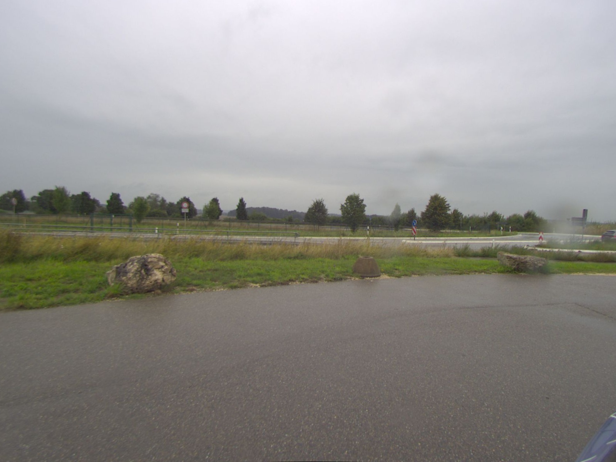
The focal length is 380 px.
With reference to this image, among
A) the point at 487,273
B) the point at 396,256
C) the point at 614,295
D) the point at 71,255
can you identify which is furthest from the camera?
the point at 396,256

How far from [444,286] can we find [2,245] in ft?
29.4

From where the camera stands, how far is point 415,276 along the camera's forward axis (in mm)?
8957

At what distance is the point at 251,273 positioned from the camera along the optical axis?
27.0 feet

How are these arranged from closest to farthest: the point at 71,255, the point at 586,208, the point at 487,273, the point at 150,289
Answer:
the point at 150,289 < the point at 71,255 < the point at 487,273 < the point at 586,208

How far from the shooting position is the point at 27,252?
303 inches

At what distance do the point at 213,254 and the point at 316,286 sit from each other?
347 centimetres

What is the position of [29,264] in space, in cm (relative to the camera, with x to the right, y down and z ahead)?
(-534, 61, 745)

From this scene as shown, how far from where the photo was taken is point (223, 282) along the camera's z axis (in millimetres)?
7407

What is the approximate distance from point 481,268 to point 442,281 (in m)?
2.45

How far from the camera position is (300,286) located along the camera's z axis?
24.9 feet

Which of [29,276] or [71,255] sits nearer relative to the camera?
[29,276]

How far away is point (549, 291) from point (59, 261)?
9.90 meters

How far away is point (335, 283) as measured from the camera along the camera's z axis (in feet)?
26.0

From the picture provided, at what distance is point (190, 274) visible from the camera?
7.79 meters

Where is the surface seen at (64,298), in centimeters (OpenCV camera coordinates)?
(-359, 96, 572)

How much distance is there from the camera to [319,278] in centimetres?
833

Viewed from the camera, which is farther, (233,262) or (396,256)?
(396,256)

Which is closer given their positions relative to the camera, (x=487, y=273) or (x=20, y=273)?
(x=20, y=273)

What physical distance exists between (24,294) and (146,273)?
1.67 m

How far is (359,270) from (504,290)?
3095mm

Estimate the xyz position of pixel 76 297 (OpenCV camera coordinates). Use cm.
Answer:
(-347, 96, 583)

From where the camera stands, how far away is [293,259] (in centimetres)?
1040
